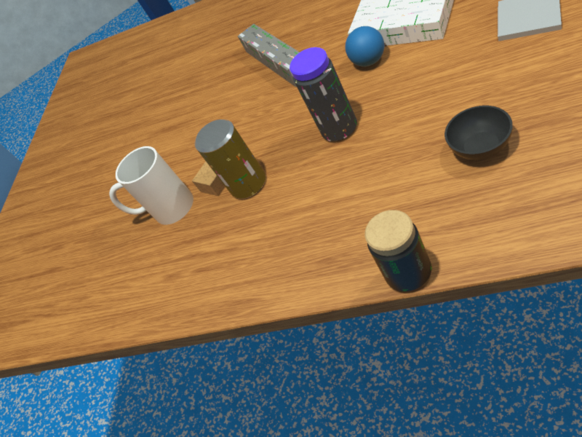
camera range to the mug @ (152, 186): 88.8cm
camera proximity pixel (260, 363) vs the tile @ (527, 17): The tile @ (527, 17)
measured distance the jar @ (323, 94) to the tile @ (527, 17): 35.5cm
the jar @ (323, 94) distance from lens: 83.0cm
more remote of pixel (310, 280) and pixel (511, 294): Pixel (511, 294)
